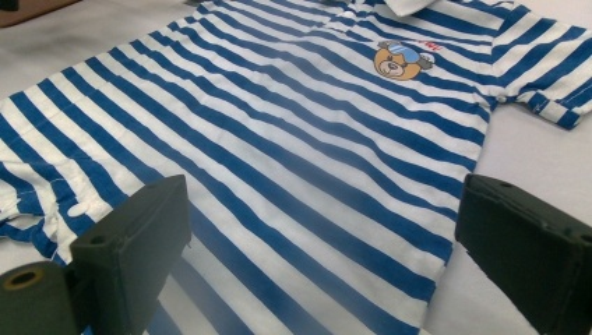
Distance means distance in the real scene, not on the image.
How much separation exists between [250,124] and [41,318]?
148 mm

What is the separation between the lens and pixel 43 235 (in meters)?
0.141

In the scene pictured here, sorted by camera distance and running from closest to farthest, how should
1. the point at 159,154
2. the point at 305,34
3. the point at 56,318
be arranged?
1. the point at 56,318
2. the point at 159,154
3. the point at 305,34

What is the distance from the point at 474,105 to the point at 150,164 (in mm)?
188

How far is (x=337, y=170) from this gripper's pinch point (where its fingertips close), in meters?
0.050

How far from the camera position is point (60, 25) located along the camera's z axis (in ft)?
1.014

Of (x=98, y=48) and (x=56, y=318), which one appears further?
(x=98, y=48)

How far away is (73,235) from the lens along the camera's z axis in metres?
0.139

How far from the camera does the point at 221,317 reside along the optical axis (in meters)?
0.119

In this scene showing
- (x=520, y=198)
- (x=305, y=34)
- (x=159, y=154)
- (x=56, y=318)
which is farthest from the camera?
(x=305, y=34)

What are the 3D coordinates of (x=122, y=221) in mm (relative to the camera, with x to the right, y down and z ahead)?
(-39, 12, 67)

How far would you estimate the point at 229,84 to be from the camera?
0.216 metres

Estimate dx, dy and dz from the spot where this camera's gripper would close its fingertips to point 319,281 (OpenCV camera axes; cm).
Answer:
(0.1, 4.1, 1.3)

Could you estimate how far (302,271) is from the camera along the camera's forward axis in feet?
0.421

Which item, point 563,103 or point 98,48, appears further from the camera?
point 98,48

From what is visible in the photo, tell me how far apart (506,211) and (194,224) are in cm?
12.5

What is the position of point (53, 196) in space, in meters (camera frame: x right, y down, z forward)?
(-0.127, 0.015, 0.158)

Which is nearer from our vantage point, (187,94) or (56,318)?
(56,318)

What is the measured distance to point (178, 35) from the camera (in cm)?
26.8

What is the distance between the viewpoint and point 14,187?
0.166m

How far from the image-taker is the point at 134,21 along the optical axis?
0.983 feet

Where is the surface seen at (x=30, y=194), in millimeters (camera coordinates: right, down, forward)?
(-141, 15, 160)

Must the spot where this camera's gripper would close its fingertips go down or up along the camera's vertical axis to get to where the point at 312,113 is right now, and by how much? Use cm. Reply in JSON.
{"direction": "up", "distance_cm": 4.0}

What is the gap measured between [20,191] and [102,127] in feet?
0.191

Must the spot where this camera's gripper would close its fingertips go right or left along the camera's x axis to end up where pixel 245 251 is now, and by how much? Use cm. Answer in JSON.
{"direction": "left", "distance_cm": 3.1}

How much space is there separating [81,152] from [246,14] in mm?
189

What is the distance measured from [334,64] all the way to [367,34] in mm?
47
